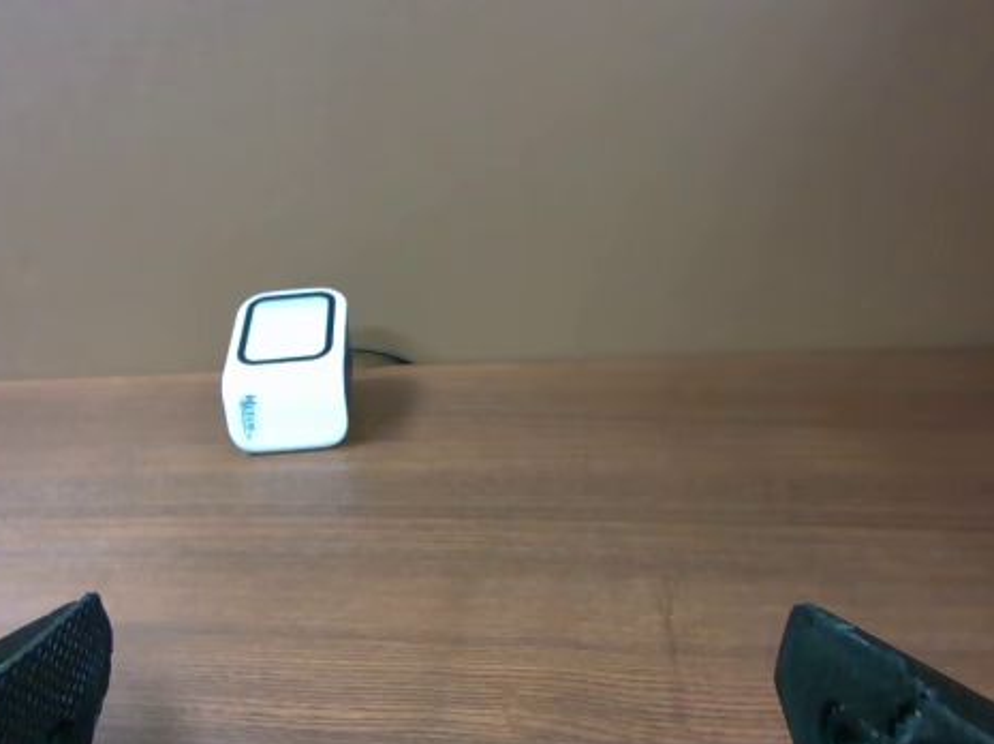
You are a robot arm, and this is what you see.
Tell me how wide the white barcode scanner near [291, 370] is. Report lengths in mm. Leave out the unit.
94
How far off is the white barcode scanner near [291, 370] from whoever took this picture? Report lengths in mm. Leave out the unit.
504
